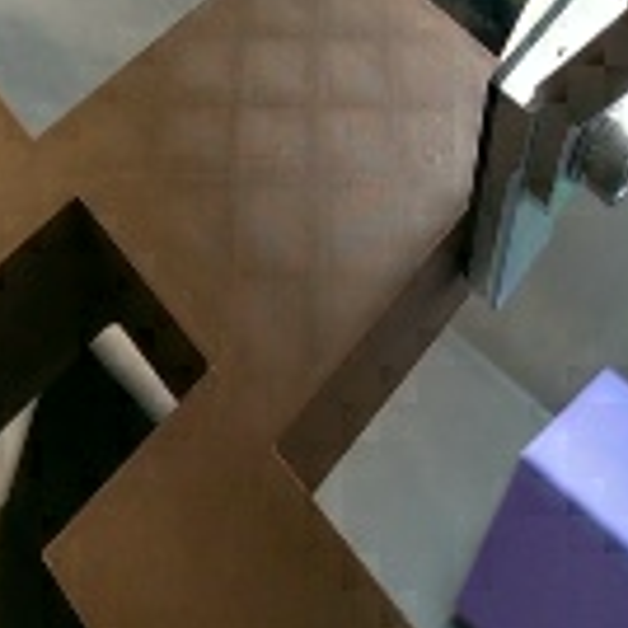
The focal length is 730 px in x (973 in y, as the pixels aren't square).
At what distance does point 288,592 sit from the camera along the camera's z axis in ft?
0.33

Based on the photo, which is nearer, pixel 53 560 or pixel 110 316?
pixel 53 560

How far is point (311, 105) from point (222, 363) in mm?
43

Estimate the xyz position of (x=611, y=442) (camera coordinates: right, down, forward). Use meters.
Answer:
(0.126, 0.041, 0.308)

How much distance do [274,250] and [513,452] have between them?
1.089 ft

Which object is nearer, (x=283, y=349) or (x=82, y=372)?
(x=283, y=349)

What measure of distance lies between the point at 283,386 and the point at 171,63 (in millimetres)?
55

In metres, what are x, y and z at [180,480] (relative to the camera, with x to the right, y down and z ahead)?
(-0.019, 0.018, 0.105)

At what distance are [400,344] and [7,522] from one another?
0.10 meters

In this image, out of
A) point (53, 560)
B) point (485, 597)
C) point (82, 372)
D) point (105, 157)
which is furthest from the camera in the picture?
point (485, 597)

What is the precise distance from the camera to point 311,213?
0.12 meters

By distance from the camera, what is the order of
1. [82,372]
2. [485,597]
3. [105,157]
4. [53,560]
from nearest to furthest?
[53,560] → [105,157] → [82,372] → [485,597]

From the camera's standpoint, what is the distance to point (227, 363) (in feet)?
0.37

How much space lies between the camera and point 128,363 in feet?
0.53

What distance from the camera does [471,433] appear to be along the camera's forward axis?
1.342ft

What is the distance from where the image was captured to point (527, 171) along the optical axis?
11.5 cm

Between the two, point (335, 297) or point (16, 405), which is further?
point (16, 405)

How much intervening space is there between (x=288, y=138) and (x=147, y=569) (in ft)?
0.20

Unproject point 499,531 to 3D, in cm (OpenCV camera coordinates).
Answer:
(6.2, 5.5, 24.4)

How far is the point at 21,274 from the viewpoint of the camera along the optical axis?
126 millimetres

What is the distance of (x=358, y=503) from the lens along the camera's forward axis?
0.938ft

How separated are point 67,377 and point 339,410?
0.07 meters

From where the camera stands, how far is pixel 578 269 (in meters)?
0.52
